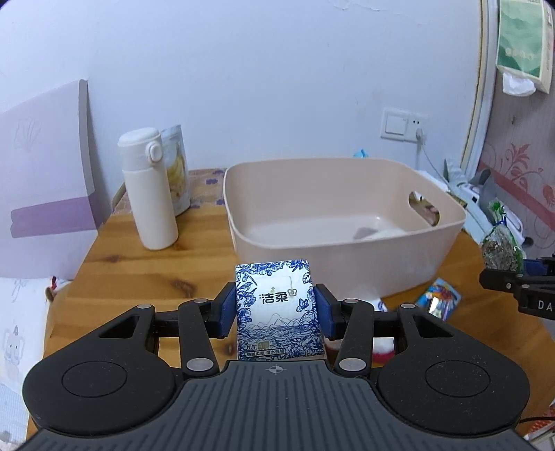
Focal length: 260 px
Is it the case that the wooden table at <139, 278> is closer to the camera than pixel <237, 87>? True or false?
true

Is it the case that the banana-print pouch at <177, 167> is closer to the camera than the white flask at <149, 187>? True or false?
false

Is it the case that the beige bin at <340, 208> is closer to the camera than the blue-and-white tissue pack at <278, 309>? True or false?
false

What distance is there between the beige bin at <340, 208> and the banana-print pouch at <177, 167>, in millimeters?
301

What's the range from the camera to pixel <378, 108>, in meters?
0.620

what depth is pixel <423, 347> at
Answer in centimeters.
6.1

